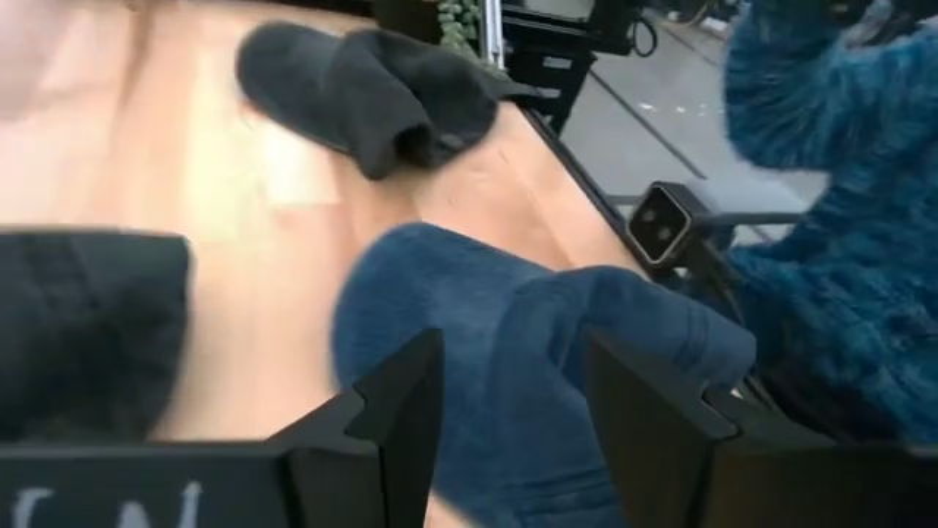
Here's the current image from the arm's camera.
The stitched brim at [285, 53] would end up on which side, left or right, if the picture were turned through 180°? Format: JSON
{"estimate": "right"}
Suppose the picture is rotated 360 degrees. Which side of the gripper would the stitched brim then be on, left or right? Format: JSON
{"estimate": "left"}
